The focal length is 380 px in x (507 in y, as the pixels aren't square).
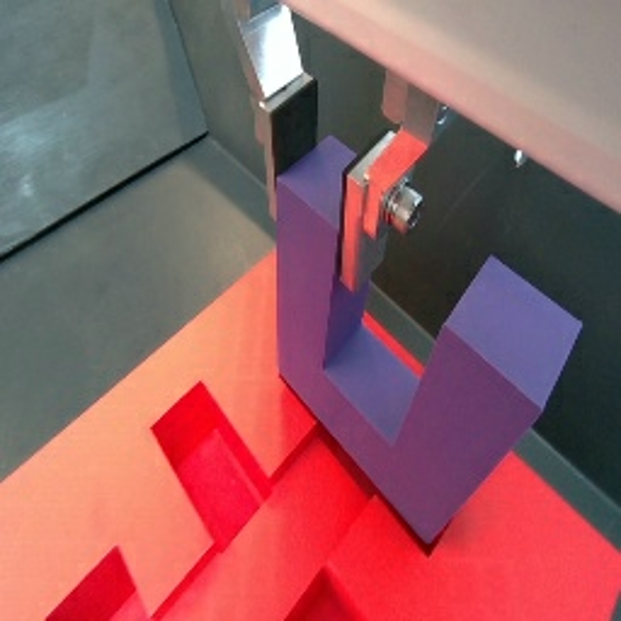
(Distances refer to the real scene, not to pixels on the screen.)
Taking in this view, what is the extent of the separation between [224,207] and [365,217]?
288mm

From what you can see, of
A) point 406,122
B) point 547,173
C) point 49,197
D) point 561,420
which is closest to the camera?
point 406,122

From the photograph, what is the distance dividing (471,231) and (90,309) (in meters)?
0.304

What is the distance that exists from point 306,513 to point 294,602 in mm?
31

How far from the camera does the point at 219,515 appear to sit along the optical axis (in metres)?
0.227

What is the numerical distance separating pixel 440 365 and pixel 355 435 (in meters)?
0.071

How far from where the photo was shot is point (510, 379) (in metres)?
0.102

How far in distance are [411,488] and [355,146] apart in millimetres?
214

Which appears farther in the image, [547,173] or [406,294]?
[406,294]

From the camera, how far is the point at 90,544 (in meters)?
0.177

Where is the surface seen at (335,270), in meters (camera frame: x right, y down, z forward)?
(0.012, -0.011, 0.140)

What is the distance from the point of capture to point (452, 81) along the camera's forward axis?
0.229 feet

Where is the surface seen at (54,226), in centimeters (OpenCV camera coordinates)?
(-24.6, -6.2, 37.1)

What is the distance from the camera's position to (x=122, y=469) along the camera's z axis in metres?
0.195

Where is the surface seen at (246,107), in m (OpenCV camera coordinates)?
(-0.058, -0.153, 0.381)

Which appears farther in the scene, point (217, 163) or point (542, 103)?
point (217, 163)

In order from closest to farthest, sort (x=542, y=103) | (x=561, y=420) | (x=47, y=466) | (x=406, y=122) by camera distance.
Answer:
(x=542, y=103) → (x=406, y=122) → (x=47, y=466) → (x=561, y=420)

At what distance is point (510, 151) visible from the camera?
0.228m

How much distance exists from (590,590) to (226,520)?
0.596ft

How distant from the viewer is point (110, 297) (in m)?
0.325

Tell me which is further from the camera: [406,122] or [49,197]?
[49,197]

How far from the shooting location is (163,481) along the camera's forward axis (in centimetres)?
19.2

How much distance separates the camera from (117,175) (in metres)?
0.397
